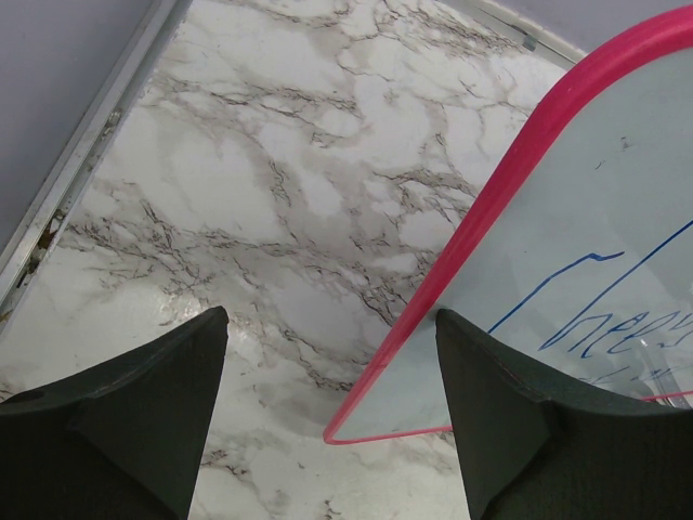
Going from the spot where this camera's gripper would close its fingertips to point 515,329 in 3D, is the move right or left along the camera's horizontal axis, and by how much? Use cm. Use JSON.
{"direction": "right", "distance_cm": 7.5}

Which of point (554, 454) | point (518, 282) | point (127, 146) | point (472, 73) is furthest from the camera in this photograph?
point (472, 73)

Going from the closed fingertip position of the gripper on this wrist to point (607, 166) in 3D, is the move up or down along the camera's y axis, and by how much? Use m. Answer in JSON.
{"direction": "up", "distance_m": 0.042}

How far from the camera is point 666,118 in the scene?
8.8 cm

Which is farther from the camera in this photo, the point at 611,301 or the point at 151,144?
the point at 151,144

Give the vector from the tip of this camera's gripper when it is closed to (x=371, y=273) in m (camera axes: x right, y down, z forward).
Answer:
(0.025, -0.012, 0.208)

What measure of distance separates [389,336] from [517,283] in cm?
5.2

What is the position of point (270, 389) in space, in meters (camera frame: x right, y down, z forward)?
(-0.060, 0.093, 0.316)

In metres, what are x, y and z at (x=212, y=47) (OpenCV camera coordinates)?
(-0.117, -0.186, 0.359)

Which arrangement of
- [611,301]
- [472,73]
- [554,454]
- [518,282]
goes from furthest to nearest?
1. [472,73]
2. [611,301]
3. [518,282]
4. [554,454]

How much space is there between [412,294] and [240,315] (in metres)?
0.143

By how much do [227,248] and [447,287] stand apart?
234 mm

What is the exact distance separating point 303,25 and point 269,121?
0.107 meters

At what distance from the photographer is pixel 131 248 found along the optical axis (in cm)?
31.0

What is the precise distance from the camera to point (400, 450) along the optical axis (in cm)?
33.4

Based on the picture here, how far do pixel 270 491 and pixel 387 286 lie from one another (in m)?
0.178

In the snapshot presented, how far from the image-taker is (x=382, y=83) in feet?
1.309

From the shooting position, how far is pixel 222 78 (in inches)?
14.01

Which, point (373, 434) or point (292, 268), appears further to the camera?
point (292, 268)

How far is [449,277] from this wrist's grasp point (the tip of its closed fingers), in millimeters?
45

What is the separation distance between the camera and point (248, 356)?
1.040 feet

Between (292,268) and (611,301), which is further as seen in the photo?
(292,268)

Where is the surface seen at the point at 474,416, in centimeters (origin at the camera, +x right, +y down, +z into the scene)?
(3.1, 3.7, 10.4)

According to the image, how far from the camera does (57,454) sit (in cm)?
6.3

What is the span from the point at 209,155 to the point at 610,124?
12.16 inches

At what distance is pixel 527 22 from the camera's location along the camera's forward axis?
0.471m

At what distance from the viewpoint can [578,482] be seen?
2.35 inches
